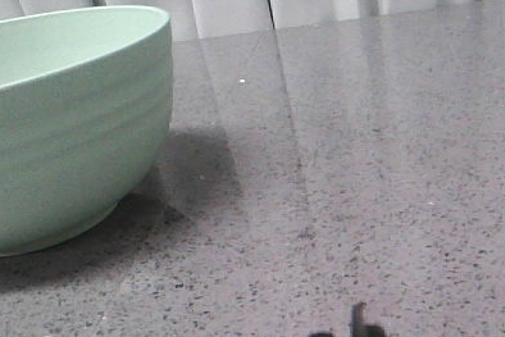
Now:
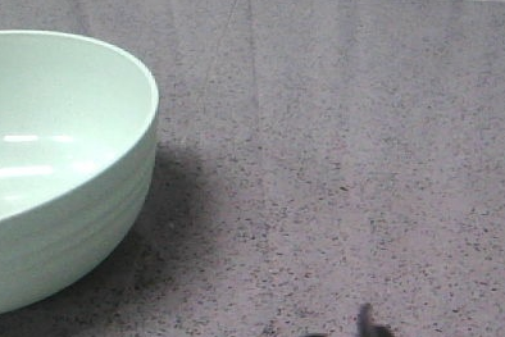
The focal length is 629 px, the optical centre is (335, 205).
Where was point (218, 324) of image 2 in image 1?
[251, 237]
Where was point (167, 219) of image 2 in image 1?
[197, 174]
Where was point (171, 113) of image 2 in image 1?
[201, 108]
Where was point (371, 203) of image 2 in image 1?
[405, 135]
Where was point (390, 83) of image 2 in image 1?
[416, 59]
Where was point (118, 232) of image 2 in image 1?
[139, 149]
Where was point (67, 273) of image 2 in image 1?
[87, 182]
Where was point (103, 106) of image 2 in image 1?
hidden
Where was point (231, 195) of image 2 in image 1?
[261, 149]
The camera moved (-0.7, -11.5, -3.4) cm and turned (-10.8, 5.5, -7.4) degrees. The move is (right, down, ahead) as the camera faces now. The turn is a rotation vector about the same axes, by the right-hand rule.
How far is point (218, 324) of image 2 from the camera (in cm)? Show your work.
Match in image 1: (251, 237)
Lens distortion: small
With the camera's turn undone = (251, 237) rotated by (10.8, -5.5, 7.4) degrees = (192, 102)
Shift in y = 102 - 324 = -222 px
Pixels from centre = 102 - 205 = -103 px
Depth = (focal length * move down - pixels from centre * move ahead) / shift = (629 * (-11.5) - (-103) * (-3.4)) / (-222) = (-7233.5 - 350.2) / (-222) = -7583.7 / (-222) = 34.2 cm
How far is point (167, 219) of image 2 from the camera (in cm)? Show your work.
Match in image 1: (197, 174)
Lens distortion: small
With the camera's turn undone = (197, 174) rotated by (10.8, -5.5, 7.4) degrees = (140, 27)
Shift in y = 27 - 219 = -192 px
Pixels from centre = 27 - 205 = -178 px
Depth = (focal length * move down - pixels from centre * move ahead) / shift = (629 * (-11.5) - (-178) * (-3.4)) / (-192) = (-7233.5 - 605.2) / (-192) = -7838.7 / (-192) = 40.8 cm
